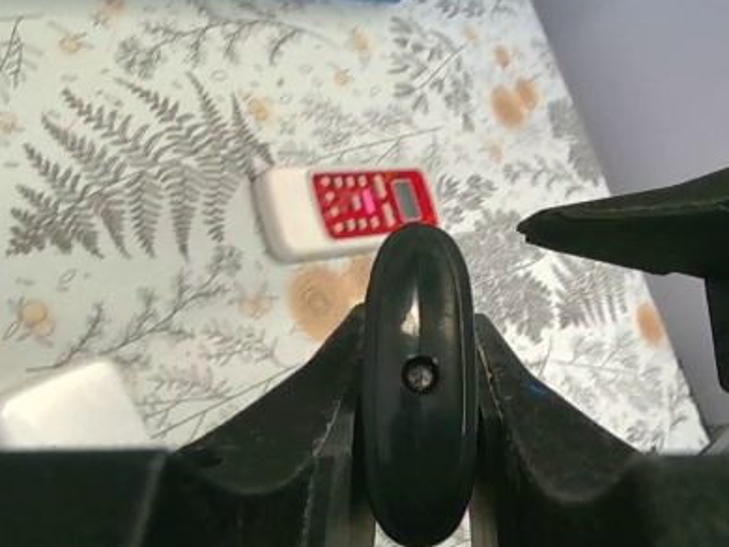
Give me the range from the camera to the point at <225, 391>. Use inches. I'd estimate 14.7in.
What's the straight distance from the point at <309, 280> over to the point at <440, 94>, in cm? 21.2cm
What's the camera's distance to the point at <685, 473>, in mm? About 38mm.
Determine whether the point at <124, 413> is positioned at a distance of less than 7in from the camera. Nope.
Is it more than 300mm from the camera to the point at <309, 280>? Yep.
